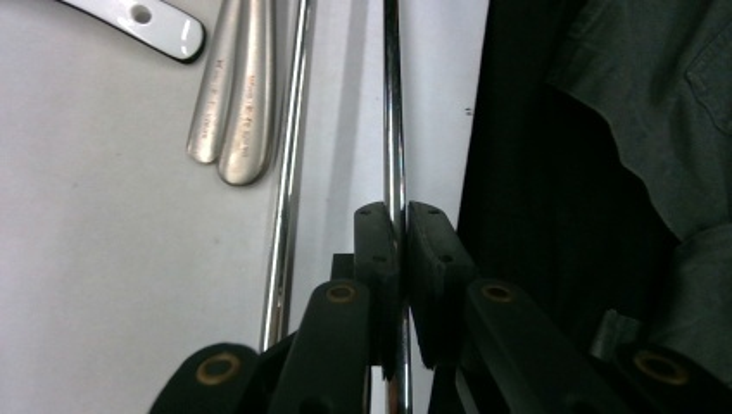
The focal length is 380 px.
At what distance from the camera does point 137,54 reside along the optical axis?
142 millimetres

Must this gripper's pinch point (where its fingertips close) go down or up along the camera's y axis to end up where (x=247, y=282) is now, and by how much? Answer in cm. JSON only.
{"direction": "down", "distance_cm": 2.1}

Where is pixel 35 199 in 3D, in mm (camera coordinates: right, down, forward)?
(-125, -3, 140)

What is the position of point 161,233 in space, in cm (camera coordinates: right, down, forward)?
(-7.8, 1.0, 14.1)

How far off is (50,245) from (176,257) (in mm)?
47

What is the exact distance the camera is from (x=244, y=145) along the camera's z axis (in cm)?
14.0

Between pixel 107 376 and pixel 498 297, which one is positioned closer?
pixel 498 297

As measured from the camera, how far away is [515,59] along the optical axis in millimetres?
207

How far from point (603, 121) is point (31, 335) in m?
0.280

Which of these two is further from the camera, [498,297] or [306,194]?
[306,194]

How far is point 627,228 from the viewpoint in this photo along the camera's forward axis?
0.202 meters

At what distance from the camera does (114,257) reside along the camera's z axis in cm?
14.1

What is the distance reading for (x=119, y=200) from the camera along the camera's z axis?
0.462 ft

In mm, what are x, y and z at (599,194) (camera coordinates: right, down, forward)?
(129, -7, 205)

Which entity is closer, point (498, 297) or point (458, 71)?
point (498, 297)

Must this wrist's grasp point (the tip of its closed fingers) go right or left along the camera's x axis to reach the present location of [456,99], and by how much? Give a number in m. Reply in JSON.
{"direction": "right", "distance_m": 0.026}

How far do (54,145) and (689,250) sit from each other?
28.3cm

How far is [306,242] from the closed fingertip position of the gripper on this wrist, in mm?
44

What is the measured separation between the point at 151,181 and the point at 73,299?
0.053m

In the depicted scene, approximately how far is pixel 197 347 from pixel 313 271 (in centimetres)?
5.2

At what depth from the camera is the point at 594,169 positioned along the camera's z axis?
0.672ft

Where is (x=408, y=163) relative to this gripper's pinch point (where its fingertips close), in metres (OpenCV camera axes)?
(0.007, -0.025, 0.031)

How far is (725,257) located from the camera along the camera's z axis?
0.575ft

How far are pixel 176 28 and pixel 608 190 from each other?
22.1cm

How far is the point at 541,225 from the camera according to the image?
209mm
